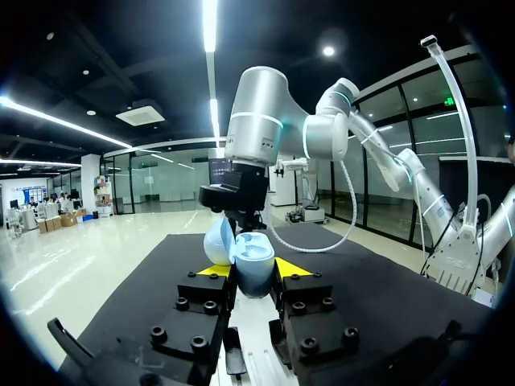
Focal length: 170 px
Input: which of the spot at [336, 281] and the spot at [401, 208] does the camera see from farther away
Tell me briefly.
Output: Farther: the spot at [401, 208]
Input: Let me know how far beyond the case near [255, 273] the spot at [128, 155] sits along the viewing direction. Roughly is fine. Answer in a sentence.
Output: The gap is 4185 millimeters.
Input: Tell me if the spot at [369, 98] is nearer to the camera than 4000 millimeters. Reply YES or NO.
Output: YES
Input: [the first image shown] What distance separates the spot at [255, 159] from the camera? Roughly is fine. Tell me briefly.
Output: 267 millimeters from the camera.
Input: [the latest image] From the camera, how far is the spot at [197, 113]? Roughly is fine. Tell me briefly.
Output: Maybe 3393 millimeters.
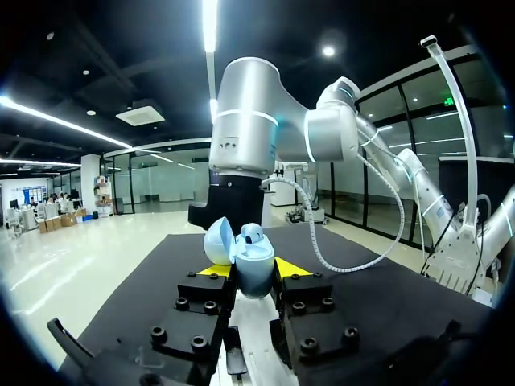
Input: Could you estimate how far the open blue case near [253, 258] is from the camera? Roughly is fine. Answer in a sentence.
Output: That's 98 millimeters.
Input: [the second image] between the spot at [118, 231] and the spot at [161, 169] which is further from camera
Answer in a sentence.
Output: It's the spot at [161, 169].
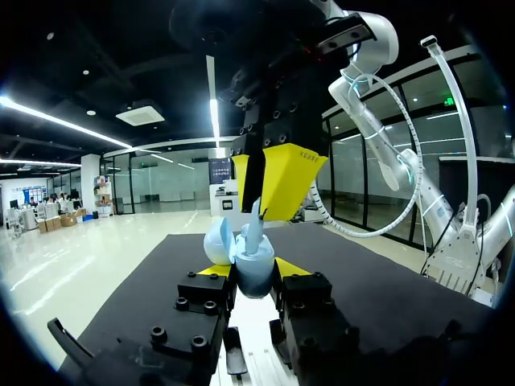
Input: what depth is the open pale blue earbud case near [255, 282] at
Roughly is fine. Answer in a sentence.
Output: It's roughly 88 millimeters from the lens.
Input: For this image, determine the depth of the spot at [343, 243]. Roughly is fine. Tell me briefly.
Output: 504 millimeters from the camera.
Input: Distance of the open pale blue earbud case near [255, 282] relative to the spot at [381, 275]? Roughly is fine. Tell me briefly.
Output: Close to 356 millimeters.
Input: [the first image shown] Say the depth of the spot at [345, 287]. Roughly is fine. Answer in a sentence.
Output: The camera is 271 millimeters from the spot at [345, 287].
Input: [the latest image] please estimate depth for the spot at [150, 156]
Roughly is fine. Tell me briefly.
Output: Maybe 4491 millimeters.
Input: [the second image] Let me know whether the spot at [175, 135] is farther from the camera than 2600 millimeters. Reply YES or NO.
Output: YES
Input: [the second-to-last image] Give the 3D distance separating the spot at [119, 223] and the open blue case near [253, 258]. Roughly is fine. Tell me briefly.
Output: approx 4957 millimeters
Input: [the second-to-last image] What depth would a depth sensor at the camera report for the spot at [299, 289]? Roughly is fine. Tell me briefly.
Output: Looks like 71 millimeters.
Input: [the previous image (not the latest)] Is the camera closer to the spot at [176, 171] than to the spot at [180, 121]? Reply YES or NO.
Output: NO
